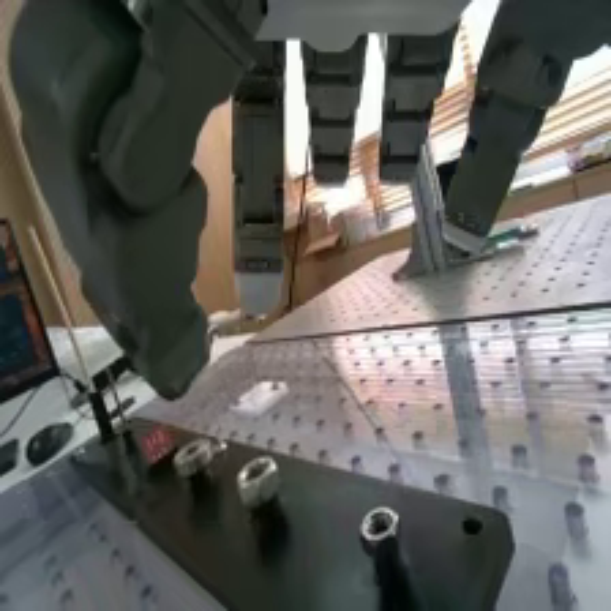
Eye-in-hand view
Estimate the distance between the camera and the point at (211, 192).
A: 4841 mm
B: 1899 mm
C: 3032 mm
C
How much distance separates the camera from the smaller nut at (380, 525)?
A: 126 mm
B: 86 mm
C: 59 mm
A
Guess how far the point at (137, 413) is from the lens.
A: 209 mm
B: 451 mm
B
Work out how far the smaller nut at (380, 525) is from the point at (154, 568).
A: 57 mm
B: 124 mm
B
